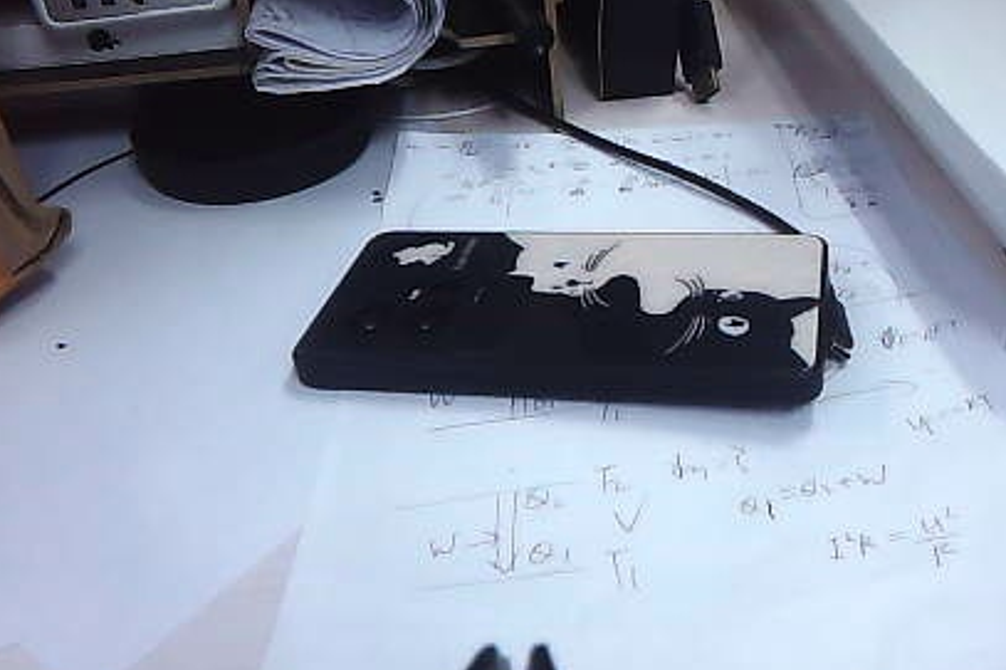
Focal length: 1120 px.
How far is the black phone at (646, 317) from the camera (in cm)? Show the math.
Real size ≈ 16.6 cm
Edge pixels: (317, 315), (827, 319)
Size in pixels = √((827 - 317)² + (319 - 315)²) = 510 px
Depth = focal length · real size / size in pixels = 1120 · 16.6 / 510 = 36.5 cm
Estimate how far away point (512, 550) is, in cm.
29.7
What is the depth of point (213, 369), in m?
0.370
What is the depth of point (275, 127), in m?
0.475
